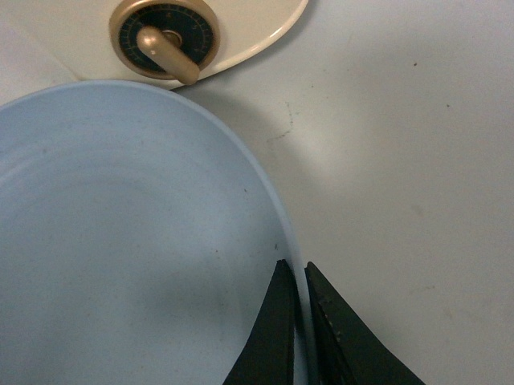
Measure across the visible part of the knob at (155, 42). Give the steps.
True size ≈ 4.0 cm
Opposite edges: (112, 42), (218, 42)
Apparent size = 218 - 112 = 106 px
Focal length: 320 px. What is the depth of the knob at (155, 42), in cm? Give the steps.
Depth = focal length × true size / apparent size = 320 × 4.0 / 106 = 12.1 cm
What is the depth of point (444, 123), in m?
0.136
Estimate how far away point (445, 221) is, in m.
0.126
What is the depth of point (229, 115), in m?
0.154
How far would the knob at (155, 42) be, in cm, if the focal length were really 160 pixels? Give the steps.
Depth = focal length × true size / apparent size = 160 × 4.0 / 106 = 6.0 cm
